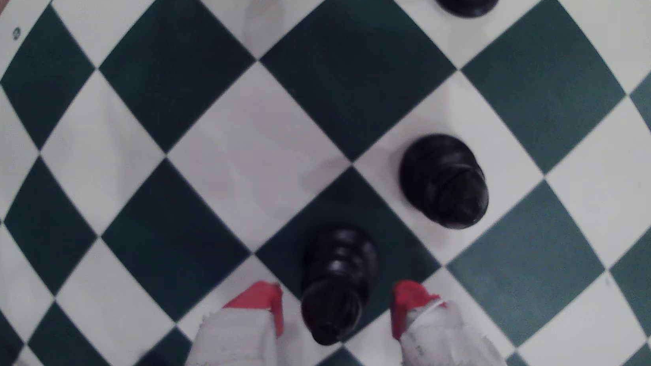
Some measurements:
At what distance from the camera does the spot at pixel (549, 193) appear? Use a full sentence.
From the lens, the spot at pixel (549, 193) is about 0.123 metres away.
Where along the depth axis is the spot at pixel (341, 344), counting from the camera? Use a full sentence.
From the look of it, the spot at pixel (341, 344) is 0.137 metres from the camera.
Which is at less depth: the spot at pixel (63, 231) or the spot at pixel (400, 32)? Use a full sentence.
Comparing the spot at pixel (63, 231) with the spot at pixel (400, 32), the nearer to the camera is the spot at pixel (400, 32).
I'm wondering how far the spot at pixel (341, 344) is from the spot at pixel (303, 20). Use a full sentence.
Measured in 3D, the distance from the spot at pixel (303, 20) to the spot at pixel (341, 344) is 0.092 metres.
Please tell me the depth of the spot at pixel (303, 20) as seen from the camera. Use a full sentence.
Seen from the camera, the spot at pixel (303, 20) lies at a depth of 0.124 metres.
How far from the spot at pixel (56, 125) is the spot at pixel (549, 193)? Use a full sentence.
The distance of the spot at pixel (549, 193) from the spot at pixel (56, 125) is about 0.154 metres.
